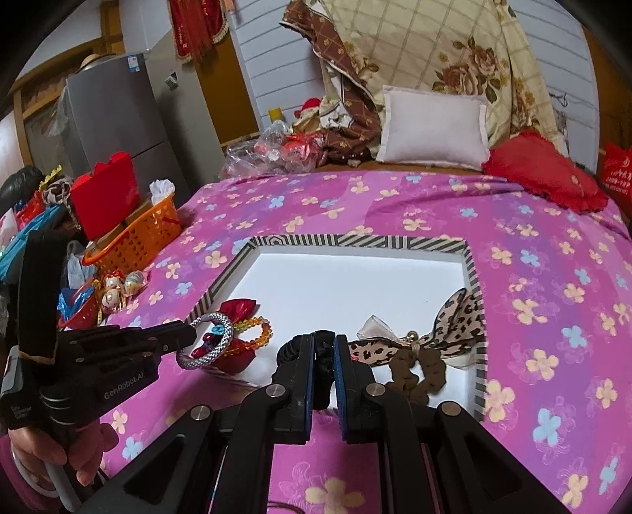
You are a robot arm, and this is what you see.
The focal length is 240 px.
[INFO] depth to the surface at (x=491, y=455) (millimeters): 42
[INFO] depth of the surface at (x=325, y=192) (millimeters): 563
[INFO] camera proximity the surface at (x=366, y=118) vs the surface at (x=179, y=241): surface at (x=179, y=241)
[INFO] camera-to-surface at (x=164, y=177) distance (millimeters): 1128
